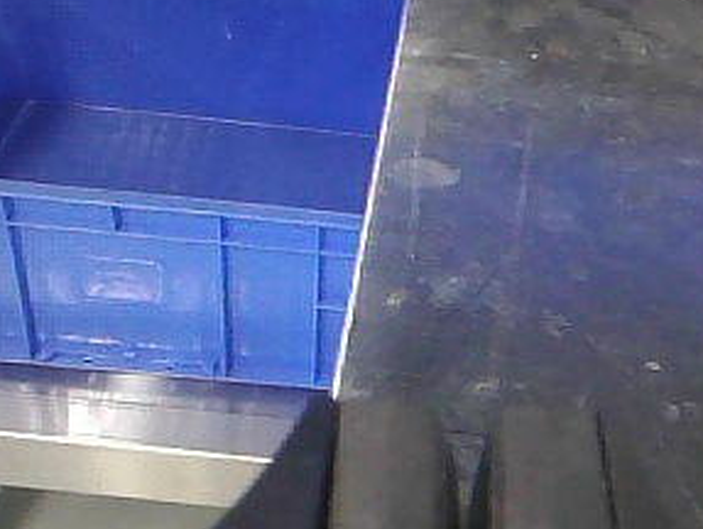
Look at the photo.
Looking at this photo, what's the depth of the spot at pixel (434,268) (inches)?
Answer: Roughly 15.6 inches from the viewpoint.
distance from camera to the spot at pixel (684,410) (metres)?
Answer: Roughly 0.352 metres.
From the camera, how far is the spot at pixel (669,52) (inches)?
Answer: The spot at pixel (669,52) sits about 19.6 inches away.
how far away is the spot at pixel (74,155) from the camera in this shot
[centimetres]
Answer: I'd say 111.1 centimetres.
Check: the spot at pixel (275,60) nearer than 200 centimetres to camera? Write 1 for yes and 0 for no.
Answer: 1
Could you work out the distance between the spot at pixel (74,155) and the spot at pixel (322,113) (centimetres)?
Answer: About 22.7 centimetres apart.
